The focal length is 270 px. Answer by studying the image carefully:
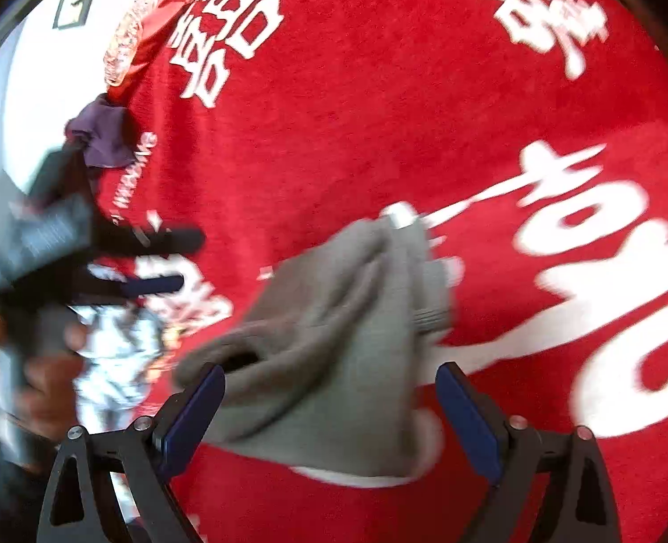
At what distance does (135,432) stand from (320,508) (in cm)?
14.0

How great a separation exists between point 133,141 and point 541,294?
2.329 feet

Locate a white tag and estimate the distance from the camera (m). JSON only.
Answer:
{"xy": [400, 216], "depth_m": 0.326}

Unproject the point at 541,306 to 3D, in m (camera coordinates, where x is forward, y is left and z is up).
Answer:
(0.134, -0.129, -0.019)

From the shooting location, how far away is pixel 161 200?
0.46 meters

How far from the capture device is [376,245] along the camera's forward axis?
266 mm

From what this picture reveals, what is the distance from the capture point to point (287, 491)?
0.514ft

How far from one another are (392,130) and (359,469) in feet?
1.03

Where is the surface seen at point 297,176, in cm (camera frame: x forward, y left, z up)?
(34.2, 4.7, 12.5)

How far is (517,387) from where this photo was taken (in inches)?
4.45

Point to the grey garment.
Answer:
[336, 342]

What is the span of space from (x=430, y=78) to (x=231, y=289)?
20.57 inches

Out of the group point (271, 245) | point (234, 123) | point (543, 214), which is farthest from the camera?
point (271, 245)

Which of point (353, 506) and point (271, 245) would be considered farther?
point (271, 245)

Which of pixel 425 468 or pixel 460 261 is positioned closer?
pixel 425 468

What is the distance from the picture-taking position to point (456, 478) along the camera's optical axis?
0.329ft

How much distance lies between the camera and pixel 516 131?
22.4 centimetres

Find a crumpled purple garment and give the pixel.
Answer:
(104, 138)

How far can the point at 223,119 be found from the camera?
348 millimetres

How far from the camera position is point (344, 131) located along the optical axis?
290 millimetres
